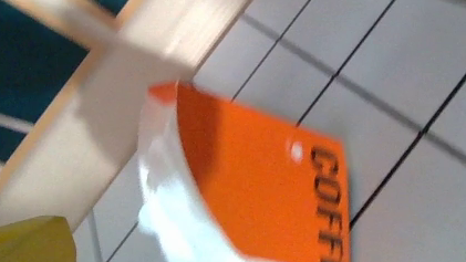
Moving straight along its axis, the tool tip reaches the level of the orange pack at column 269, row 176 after 13cm.
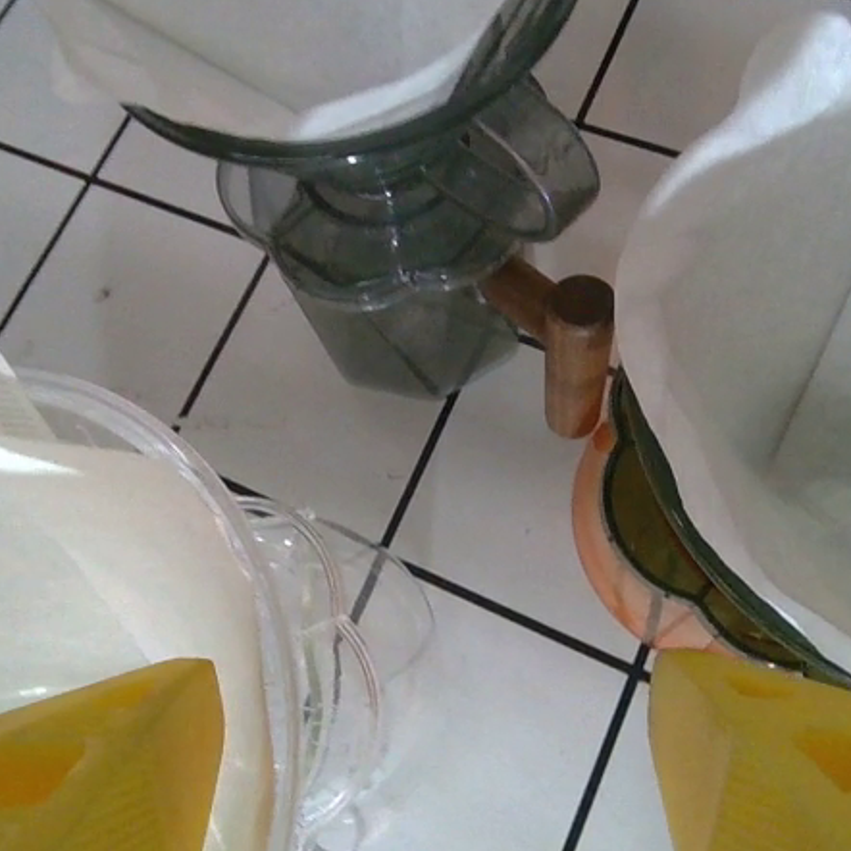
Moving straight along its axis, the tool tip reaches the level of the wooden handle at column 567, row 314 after 13cm.
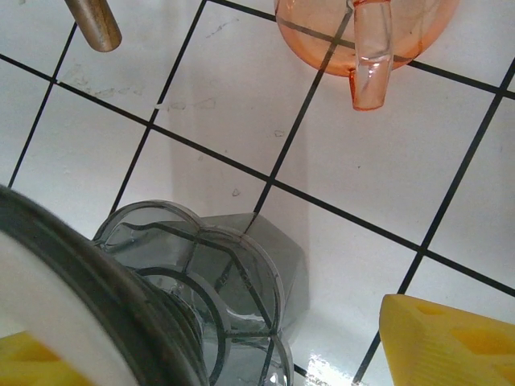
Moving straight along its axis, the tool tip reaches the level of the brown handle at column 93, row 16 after 14cm.
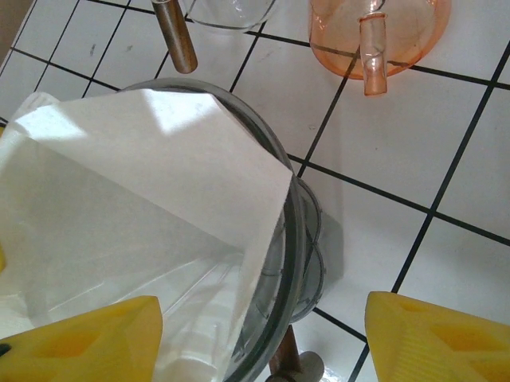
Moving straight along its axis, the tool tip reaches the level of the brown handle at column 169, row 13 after 21cm.
